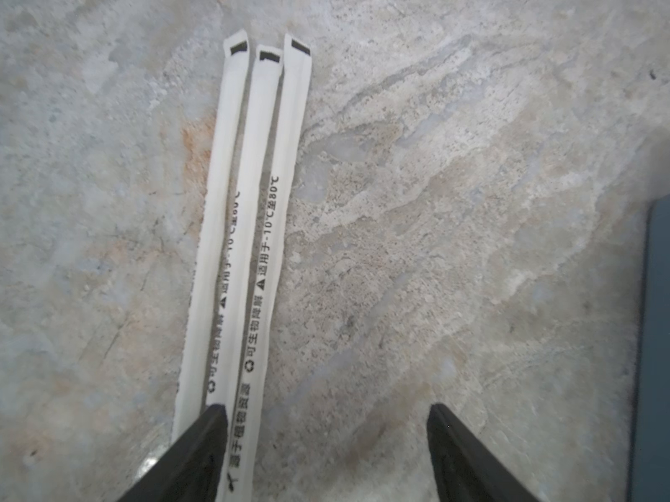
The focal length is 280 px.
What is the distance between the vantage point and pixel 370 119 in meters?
0.142

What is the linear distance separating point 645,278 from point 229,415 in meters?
0.211

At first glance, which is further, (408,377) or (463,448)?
(408,377)

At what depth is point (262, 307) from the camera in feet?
0.368

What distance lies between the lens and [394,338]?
0.402ft

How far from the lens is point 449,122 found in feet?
0.491

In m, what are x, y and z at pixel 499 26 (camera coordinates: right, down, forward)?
(0.096, -0.124, 0.169)

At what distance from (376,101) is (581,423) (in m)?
0.171

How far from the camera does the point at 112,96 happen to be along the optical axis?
0.124 metres

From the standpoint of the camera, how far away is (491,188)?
0.479ft

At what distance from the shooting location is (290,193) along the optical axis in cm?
12.8

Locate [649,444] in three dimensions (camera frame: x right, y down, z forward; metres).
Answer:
(0.136, 0.079, 0.123)

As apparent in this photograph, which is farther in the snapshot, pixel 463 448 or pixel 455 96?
pixel 455 96

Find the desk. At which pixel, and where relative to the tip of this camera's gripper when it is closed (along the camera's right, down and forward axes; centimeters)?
(455,218), offset (6.0, -6.6, 4.5)

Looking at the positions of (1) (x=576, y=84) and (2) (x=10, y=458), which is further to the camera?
(1) (x=576, y=84)

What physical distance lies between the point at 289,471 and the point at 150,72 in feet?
0.560

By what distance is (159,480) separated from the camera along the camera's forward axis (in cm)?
6.2

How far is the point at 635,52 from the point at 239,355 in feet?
0.934
